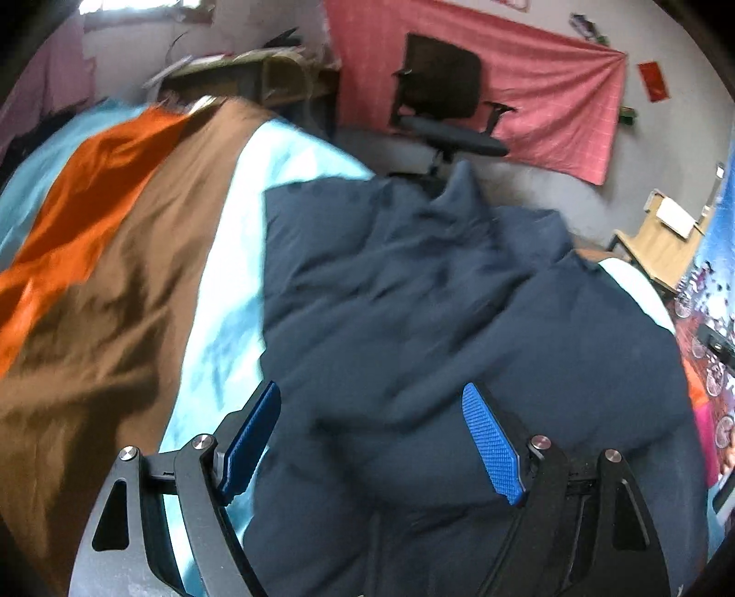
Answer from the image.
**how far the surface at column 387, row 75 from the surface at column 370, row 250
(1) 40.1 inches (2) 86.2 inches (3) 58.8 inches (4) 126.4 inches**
(3)

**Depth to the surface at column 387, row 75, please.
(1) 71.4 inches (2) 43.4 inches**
(2)

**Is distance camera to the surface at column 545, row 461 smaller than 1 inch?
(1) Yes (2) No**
(2)

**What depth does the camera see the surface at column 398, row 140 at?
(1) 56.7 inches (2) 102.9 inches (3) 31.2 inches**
(1)

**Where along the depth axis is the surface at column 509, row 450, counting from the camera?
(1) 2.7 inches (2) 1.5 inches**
(1)

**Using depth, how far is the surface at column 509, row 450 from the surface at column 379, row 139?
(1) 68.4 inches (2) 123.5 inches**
(1)

